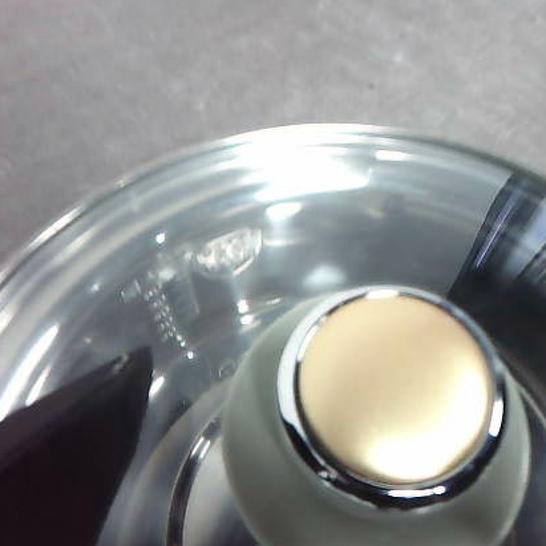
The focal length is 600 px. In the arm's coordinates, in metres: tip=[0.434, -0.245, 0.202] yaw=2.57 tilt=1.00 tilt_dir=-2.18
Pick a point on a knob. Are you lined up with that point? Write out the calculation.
Knob: at (393, 393)
Spot straight below the gripper: (357, 363)
Offset right in the picture ≈ 0.006 m
Offset up in the picture ≈ -0.010 m
Picture right, in the arm's axes = (cos(yaw), sin(yaw)) = (cos(2.57), sin(2.57)) = (-0.841, 0.541)
Picture up, in the arm's axes = (-sin(yaw), cos(yaw)) = (-0.541, -0.841)
Move = offset right × picture right + offset up × picture up = 0.006 × (-0.841, 0.541) + (-0.010) × (-0.541, -0.841) = (0.000, 0.012) m
Target = tip + move = (0.434, -0.245) + (0.000, 0.012) = (0.434, -0.233) m
Distance to move = √(0.000² + 0.012²) = 0.012 m
Lined up (within 0.02 m)? 0.012 < 0.02, so yes
